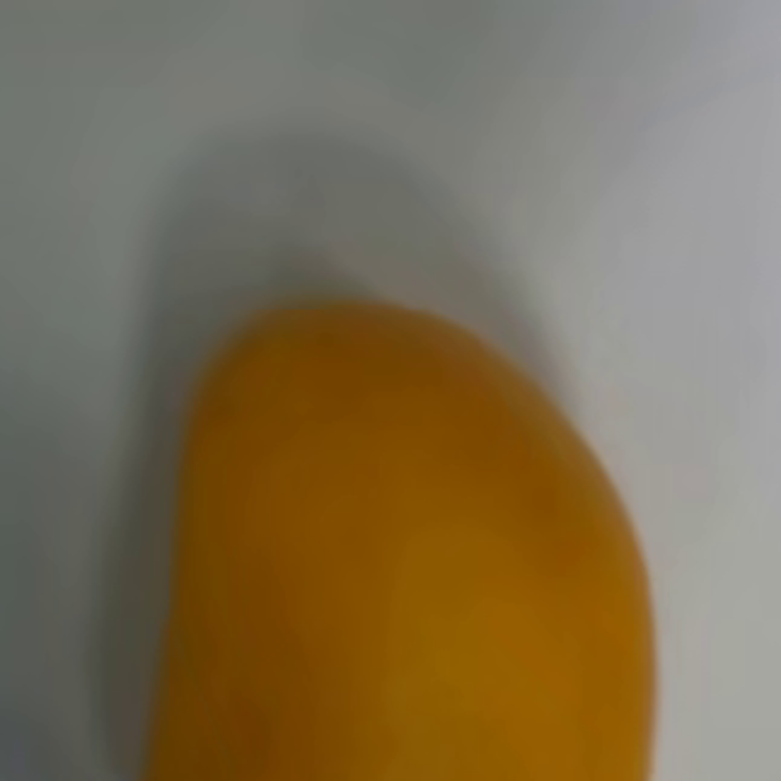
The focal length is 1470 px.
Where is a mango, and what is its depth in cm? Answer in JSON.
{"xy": [390, 724], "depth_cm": 16.3}
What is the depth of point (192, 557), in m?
0.18
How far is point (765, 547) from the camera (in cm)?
21.3
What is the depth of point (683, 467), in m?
0.21
